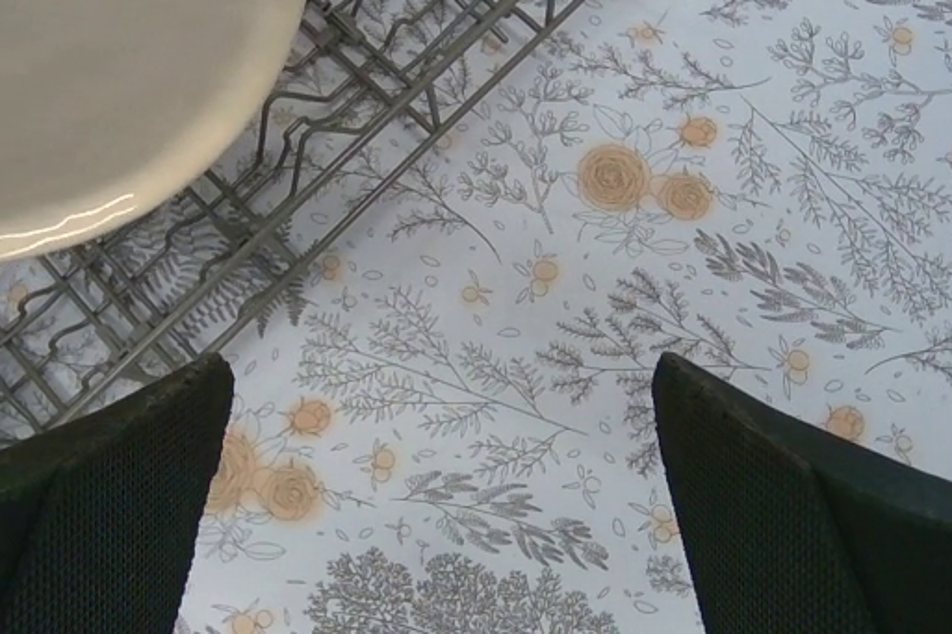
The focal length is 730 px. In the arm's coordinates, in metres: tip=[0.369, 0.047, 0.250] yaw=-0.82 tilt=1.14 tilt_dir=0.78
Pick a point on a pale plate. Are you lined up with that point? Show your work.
Pale plate: pixel (56, 71)
Spot straight below the gripper: (466, 433)
Error right in the image ≈ -0.097 m
Error up in the image ≈ 0.076 m
Image right, in the arm's axes = (cos(yaw), sin(yaw)) = (cos(-0.82), sin(-0.82)) = (0.682, -0.731)
Image up, in the arm's axes = (-sin(yaw), cos(yaw)) = (0.731, 0.682)
Move = error right × image right + error up × image up = -0.097 × (0.682, -0.731) + 0.076 × (0.731, 0.682) = (-0.011, 0.123) m
Goal = tip + move = (0.369, 0.047) + (-0.011, 0.123) = (0.358, 0.170) m
Length of the move = √((-0.011)² + 0.123²) = 0.123 m
Lined up (within 0.02 m)? 0.123 ≥ 0.02, so no
